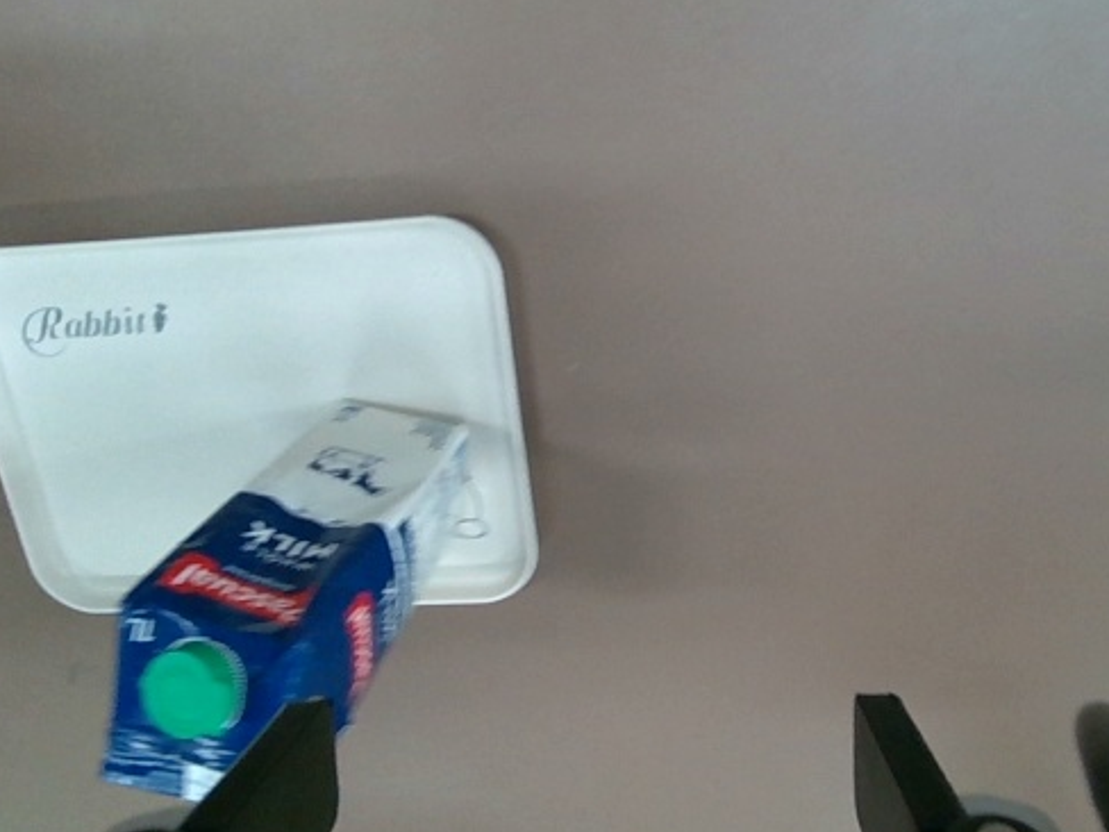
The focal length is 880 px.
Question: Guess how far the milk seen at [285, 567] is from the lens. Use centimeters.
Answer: Somewhere near 34.2 centimeters.

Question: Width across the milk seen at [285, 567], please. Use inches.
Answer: Around 3.6 inches, I'd say.

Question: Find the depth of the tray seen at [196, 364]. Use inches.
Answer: Depth: 18.9 inches.

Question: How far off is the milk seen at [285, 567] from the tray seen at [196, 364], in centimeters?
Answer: Best guess: 19.2 centimeters.

